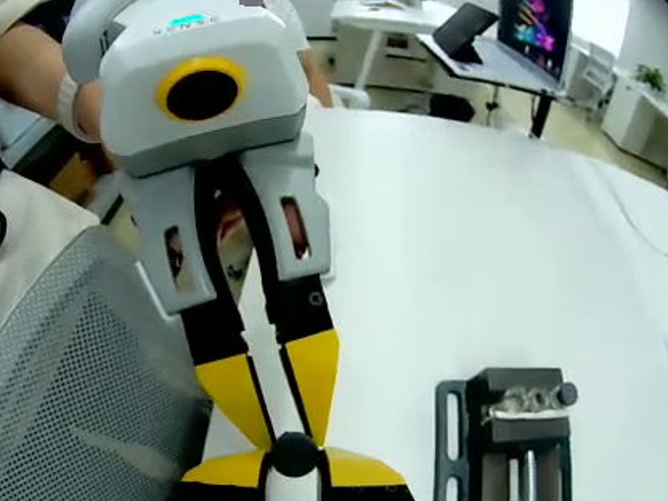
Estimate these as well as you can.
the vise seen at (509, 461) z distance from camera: 19.7 centimeters
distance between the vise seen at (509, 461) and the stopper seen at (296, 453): 19.2 centimeters
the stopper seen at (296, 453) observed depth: 10.9 centimeters
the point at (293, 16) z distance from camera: 88.8 centimeters
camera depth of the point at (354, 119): 57.6 centimeters
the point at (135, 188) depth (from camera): 12.0 centimeters
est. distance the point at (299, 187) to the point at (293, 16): 104.3 centimeters
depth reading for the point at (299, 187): 13.5 centimeters
